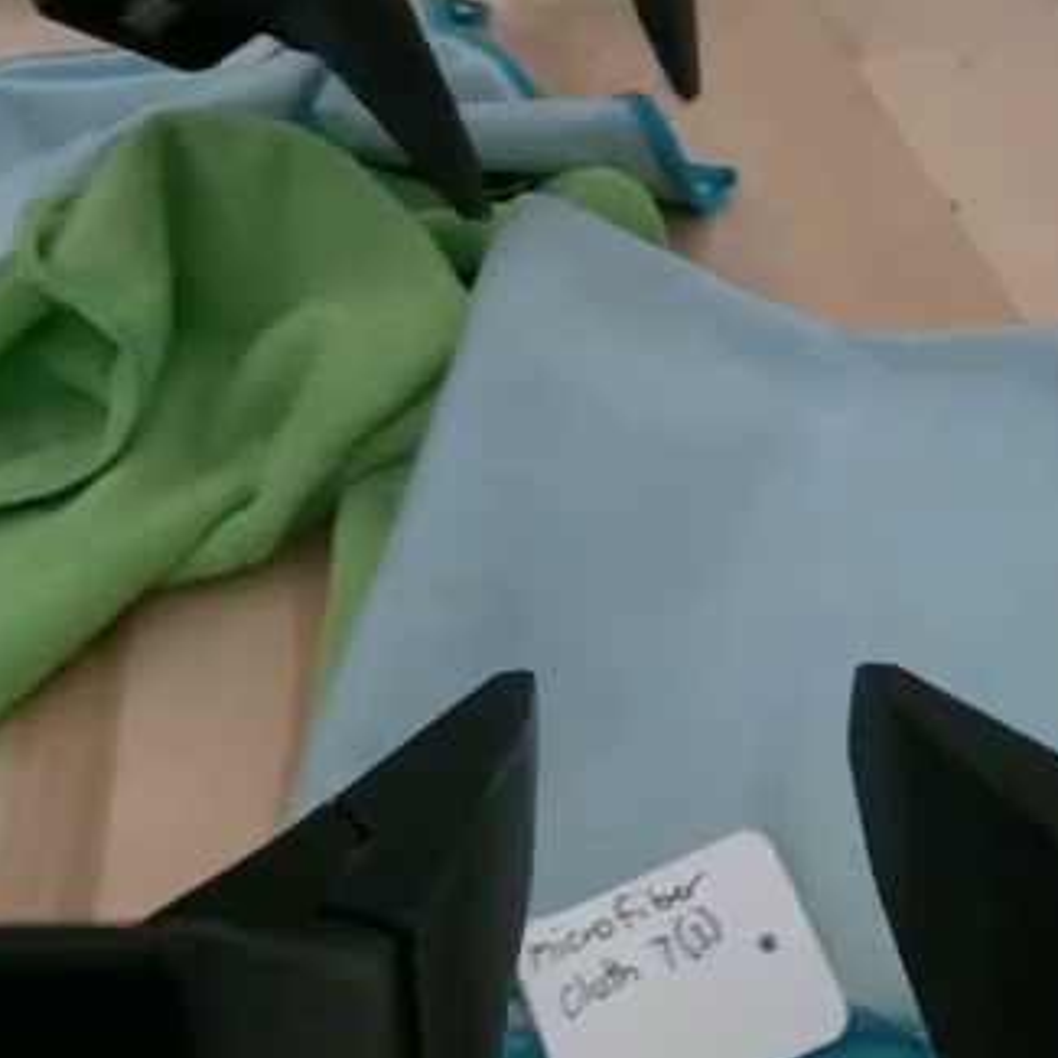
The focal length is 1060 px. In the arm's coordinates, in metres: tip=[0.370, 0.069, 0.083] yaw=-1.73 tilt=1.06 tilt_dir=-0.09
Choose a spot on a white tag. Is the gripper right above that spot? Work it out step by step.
White tag: pixel (675, 955)
Going straight down, the gripper lands at: (716, 981)
Error right in the picture: about -0.007 m
Error up in the picture: about 0.005 m
Picture right, in the arm's axes = (cos(yaw), sin(yaw)) = (cos(-1.73), sin(-1.73)) = (-0.159, -0.987)
Picture up, in the arm's axes = (-sin(yaw), cos(yaw)) = (0.987, -0.159)
Move = error right * picture right + error up * picture up = -0.007 * (-0.159, -0.987) + 0.005 * (0.987, -0.159) = (0.006, 0.006) m
Target = tip + move = (0.370, 0.069) + (0.006, 0.006) = (0.376, 0.075) m
Length of the move = sqrt(0.006^2 + 0.006^2) = 0.008 m
Lined up (within 0.02 m)? 0.008 < 0.02, so yes
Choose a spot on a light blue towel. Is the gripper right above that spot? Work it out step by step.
Light blue towel: pixel (848, 525)
Going straight down, the gripper lands at: (716, 981)
Error right in the picture: about 0.036 m
Error up in the picture: about 0.101 m
Picture right, in the arm's axes = (cos(yaw), sin(yaw)) = (cos(-1.73), sin(-1.73)) = (-0.159, -0.987)
Picture up, in the arm's axes = (-sin(yaw), cos(yaw)) = (0.987, -0.159)
Move = error right * picture right + error up * picture up = 0.036 * (-0.159, -0.987) + 0.101 * (0.987, -0.159) = (0.094, -0.052) m
Target = tip + move = (0.370, 0.069) + (0.094, -0.052) = (0.464, 0.017) m
Length of the move = sqrt(0.094^2 + (-0.052)^2) = 0.107 m
Lined up (within 0.02 m)? 0.107 >= 0.02, so no
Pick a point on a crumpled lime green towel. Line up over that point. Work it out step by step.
Crumpled lime green towel: pixel (99, 428)
Going straight down, the gripper lands at: (716, 981)
Error right in the picture: about -0.139 m
Error up in the picture: about 0.126 m
Picture right, in the arm's axes = (cos(yaw), sin(yaw)) = (cos(-1.73), sin(-1.73)) = (-0.159, -0.987)
Picture up, in the arm's axes = (-sin(yaw), cos(yaw)) = (0.987, -0.159)
Move = error right * picture right + error up * picture up = -0.139 * (-0.159, -0.987) + 0.126 * (0.987, -0.159) = (0.146, 0.117) m
Target = tip + move = (0.370, 0.069) + (0.146, 0.117) = (0.516, 0.186) m
Length of the move = sqrt(0.146^2 + 0.117^2) = 0.187 m
Lined up before moving (within 0.02 m)? 0.187 >= 0.02, so no
